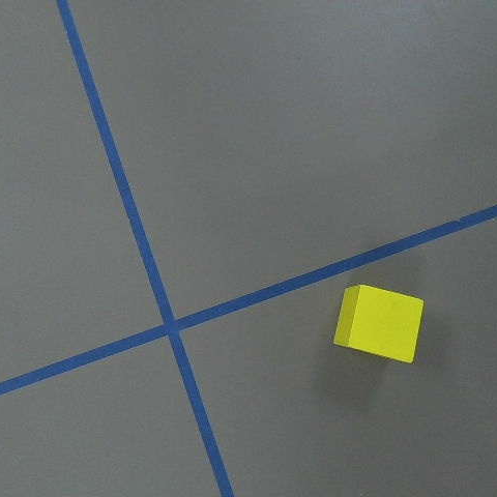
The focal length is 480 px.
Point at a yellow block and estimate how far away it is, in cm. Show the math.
Pixel: (380, 320)
Edges: (341, 312), (417, 331)
Span in pixels = √((417 - 341)² + (331 - 312)²) = 78 px
Actual span ≈ 5.9 cm
Depth = focal length · actual span / span in pixels = 480 · 5.9 / 78 = 36.3 cm
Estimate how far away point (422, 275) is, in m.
0.419
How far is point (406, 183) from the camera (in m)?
0.429
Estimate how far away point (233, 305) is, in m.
0.420
